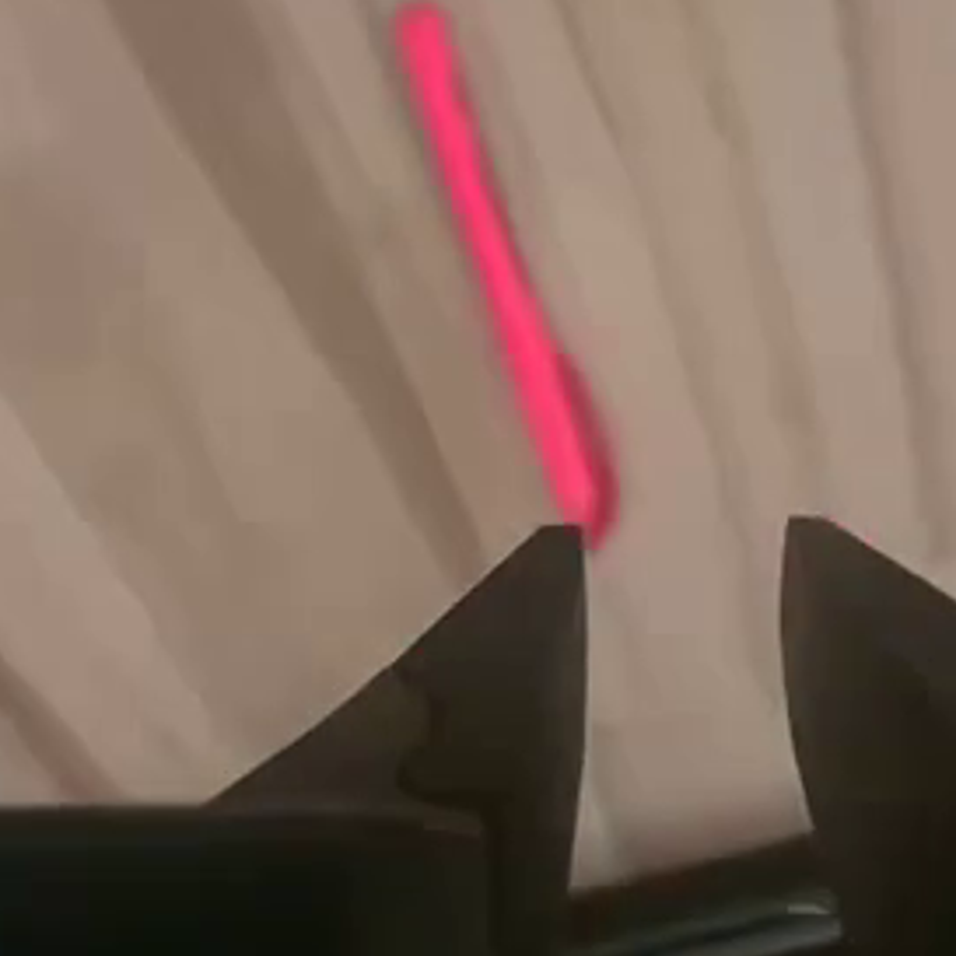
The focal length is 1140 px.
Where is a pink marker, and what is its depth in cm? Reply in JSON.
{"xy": [548, 386], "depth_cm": 26.7}
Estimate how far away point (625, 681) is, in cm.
32.1
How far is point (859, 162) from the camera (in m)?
0.254
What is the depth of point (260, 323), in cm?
26.3
